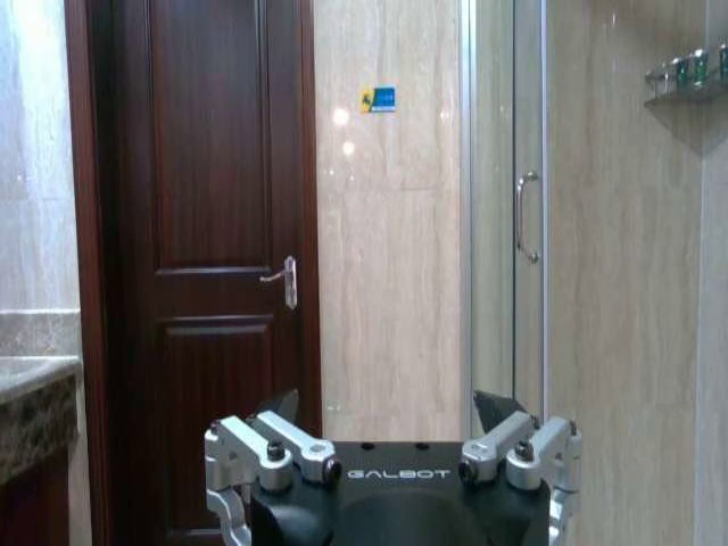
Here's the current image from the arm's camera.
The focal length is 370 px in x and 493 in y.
From the lens, pixel [134, 132] is about 1.38 m away.
Pixel [662, 279] has a depth from the camera of 1.38 m.
The actual distance between pixel [41, 120] and pixel [662, 279] is close to 2.31 m.
In camera coordinates, pixel [41, 120] has a depth of 1.27 m.
From the camera's viewpoint, the closer of pixel [481, 511] and pixel [29, 439] is pixel [481, 511].
